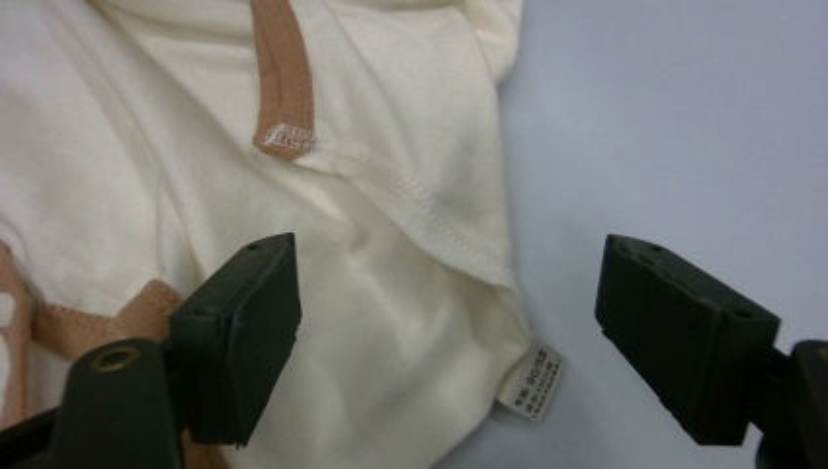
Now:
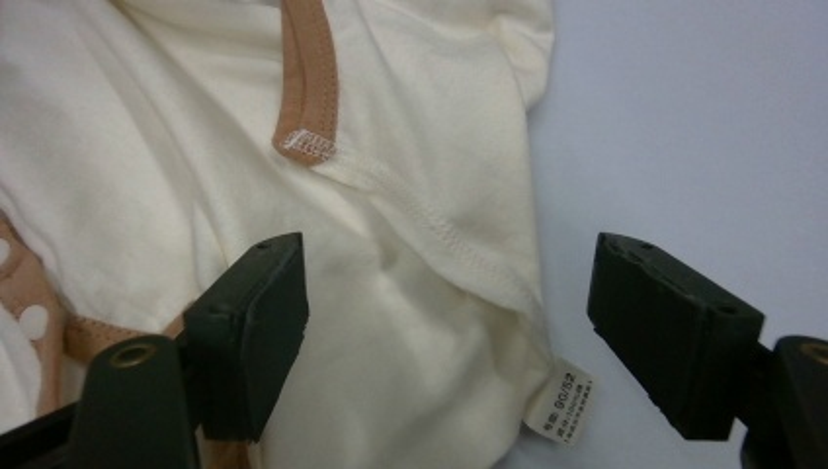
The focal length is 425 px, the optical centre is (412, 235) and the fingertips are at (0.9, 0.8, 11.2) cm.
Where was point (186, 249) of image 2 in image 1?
[153, 232]
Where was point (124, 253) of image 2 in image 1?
[92, 239]
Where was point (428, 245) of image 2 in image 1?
[412, 220]
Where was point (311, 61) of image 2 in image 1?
[282, 55]
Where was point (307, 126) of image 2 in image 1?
[285, 119]
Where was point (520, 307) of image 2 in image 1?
[507, 285]
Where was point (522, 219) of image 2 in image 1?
[496, 198]
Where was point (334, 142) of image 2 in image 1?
[313, 132]
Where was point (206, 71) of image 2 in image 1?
[173, 57]
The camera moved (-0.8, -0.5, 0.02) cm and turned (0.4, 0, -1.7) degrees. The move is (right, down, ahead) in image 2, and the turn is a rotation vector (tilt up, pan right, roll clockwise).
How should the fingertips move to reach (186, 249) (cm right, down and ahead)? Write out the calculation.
In image 1: (153, 232)
Lens distortion: small
Corrected for the turn = (153, 232) rotated by (-0.4, 0, 1.7) degrees = (153, 227)
Parallax in x = 153 - 186 = -33 px
Pixels from centre = 153 - 412 = -259 px
Depth = (focal length · move right - pixels from centre · move ahead) / parallax = (425 · (-0.8) - (-259) · 0.02) / (-33) = (-340 - (-5.18)) / (-33) = -334.82 / (-33) = 10.1 cm
Right of the camera = (x - centre x) · depth / focal length = (186 - 412) · 10.1 / 425 = -5.4 cm
Down from the camera = (y - centre y) · depth / focal length = (249 - 235) · 10.1 / 425 = 0.3 cm
From the fingertips = (right, down, depth) - fingertips = (-5.4, 0.3, 10.1) - (0.9, 0.8, 11.2) = (-6.3, -0.5, -1.1) cm
If I closed now, would that point be between the fingertips? no
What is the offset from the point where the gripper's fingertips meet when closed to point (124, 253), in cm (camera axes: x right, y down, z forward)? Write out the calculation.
In image 1: (92, 239)
Lens distortion: small
Corrected for the turn = (92, 239) rotated by (-0.4, 0, 1.7) degrees = (92, 232)
Parallax in x = 92 - 124 = -32 px
Pixels from centre = 92 - 412 = -320 px
Depth = (focal length · move right - pixels from centre · move ahead) / parallax = (425 · (-0.8) - (-320) · 0.02) / (-32) = (-340 - (-6.4)) / (-32) = -333.6 / (-32) = 10.4 cm
Right of the camera = (x - centre x) · depth / focal length = (124 - 412) · 10.4 / 425 = -7.0 cm
Down from the camera = (y - centre y) · depth / focal length = (253 - 235) · 10.4 / 425 = 0.4 cm
From the fingertips = (right, down, depth) - fingertips = (-7.0, 0.4, 10.4) - (0.9, 0.8, 11.2) = (-7.9, -0.4, -0.8) cm
If I closed now, would that point be between the fingertips? no
